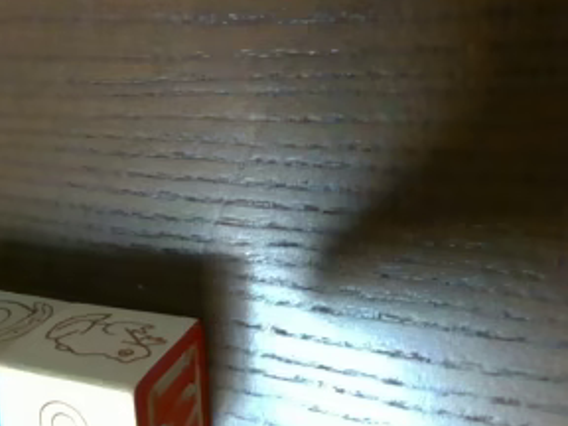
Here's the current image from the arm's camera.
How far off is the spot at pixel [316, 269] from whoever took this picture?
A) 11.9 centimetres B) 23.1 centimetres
A)
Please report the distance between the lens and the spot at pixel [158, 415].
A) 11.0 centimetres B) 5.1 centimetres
A)
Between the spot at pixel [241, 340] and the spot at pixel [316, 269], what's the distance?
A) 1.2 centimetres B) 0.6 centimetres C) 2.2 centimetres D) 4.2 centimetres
C)
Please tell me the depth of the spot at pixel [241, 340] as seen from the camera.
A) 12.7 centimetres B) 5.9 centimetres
A)
